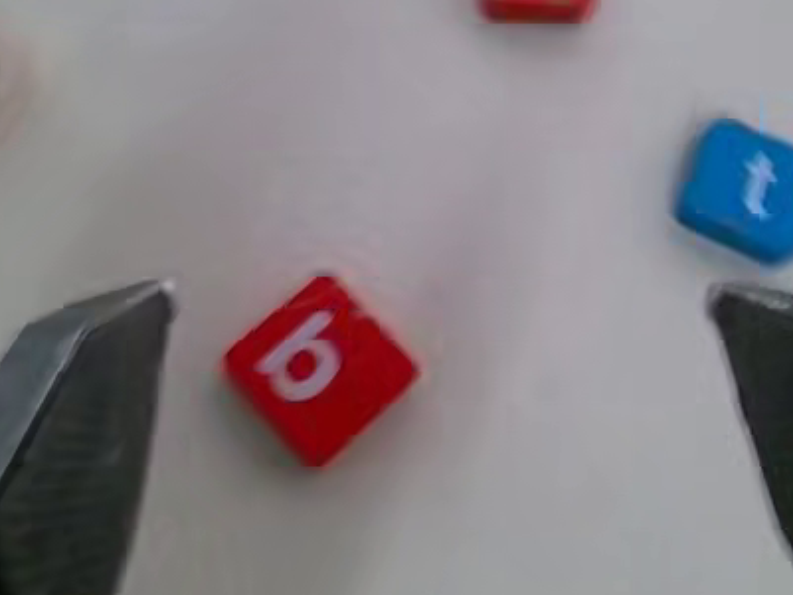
> 0.05 metres: is the red block at (321, 368) wider than that? Answer yes or no.
no
